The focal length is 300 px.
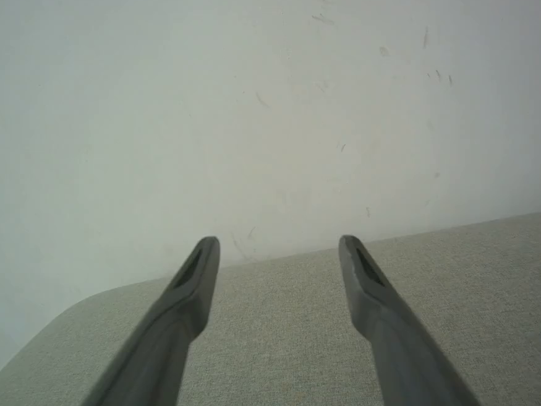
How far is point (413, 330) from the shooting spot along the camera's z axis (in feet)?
0.207

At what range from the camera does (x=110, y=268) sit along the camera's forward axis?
0.652m

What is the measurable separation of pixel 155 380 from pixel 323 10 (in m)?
0.486

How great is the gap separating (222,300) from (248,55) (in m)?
0.356

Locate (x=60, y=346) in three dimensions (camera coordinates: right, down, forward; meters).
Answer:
(-0.268, 0.183, 0.397)

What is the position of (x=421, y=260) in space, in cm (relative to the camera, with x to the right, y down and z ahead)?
(18.5, 7.0, 36.0)

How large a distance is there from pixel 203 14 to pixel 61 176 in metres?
0.389

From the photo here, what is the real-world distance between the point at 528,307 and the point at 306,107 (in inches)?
14.86

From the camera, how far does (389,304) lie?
2.79 inches

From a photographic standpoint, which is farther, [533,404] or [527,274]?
[527,274]

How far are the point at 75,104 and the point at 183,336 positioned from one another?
1.873 feet

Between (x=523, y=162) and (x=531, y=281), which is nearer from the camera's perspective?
(x=531, y=281)

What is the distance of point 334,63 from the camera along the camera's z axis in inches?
17.70

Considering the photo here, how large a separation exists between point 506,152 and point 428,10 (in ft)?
0.853

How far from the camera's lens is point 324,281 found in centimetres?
36.5

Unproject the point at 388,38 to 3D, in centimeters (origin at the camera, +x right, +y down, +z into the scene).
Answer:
(17.2, -24.0, 42.6)

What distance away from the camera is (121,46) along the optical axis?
1.566 feet

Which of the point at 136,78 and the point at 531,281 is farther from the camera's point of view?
the point at 136,78

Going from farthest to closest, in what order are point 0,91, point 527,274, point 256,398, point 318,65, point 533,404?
point 0,91, point 318,65, point 527,274, point 256,398, point 533,404

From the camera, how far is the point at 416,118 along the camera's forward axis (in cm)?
46.5

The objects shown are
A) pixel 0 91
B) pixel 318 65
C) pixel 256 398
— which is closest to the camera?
pixel 256 398

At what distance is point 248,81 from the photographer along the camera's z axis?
1.560 feet

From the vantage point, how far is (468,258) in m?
0.337
